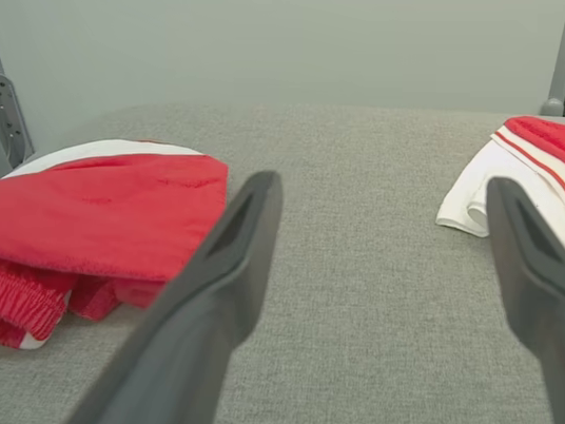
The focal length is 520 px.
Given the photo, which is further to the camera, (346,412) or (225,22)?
(225,22)

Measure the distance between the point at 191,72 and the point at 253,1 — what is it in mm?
172

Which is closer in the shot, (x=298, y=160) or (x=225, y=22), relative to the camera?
(x=298, y=160)

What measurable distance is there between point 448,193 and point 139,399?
332 mm

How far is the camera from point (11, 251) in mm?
267

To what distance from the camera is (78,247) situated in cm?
27.5

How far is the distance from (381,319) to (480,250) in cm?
8.5

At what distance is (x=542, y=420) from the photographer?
0.230 meters

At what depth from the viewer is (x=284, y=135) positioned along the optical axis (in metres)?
0.462

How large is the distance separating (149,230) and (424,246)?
6.47 inches

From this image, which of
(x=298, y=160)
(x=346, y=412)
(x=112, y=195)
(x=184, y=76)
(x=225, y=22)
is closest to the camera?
(x=346, y=412)

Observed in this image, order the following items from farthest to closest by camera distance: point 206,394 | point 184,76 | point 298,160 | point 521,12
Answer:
point 184,76 → point 521,12 → point 298,160 → point 206,394

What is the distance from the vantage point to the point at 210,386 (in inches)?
3.00

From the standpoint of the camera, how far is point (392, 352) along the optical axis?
265mm

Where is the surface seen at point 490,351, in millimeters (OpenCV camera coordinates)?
(107, 73, 258)

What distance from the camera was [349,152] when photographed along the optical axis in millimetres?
427

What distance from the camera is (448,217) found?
1.089 ft

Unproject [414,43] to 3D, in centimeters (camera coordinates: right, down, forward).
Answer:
(21.9, -28.2, 81.5)

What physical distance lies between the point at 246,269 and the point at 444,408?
19.5 cm

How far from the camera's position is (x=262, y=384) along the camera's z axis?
260 mm

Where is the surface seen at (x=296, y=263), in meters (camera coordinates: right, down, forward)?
(0.009, 0.031, 0.320)

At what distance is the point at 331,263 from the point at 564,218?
152 mm

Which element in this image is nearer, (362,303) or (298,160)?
(362,303)
